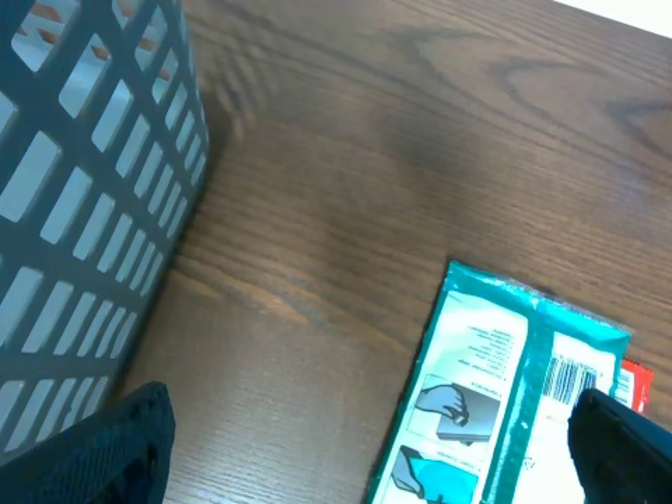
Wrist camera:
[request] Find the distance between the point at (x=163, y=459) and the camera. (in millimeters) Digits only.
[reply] 95
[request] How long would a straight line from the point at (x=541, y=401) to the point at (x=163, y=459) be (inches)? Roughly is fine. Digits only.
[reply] 10
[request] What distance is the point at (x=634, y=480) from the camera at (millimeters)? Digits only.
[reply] 69
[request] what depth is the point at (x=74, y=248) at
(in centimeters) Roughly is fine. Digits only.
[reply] 17
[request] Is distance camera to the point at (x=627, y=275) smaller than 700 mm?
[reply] Yes.
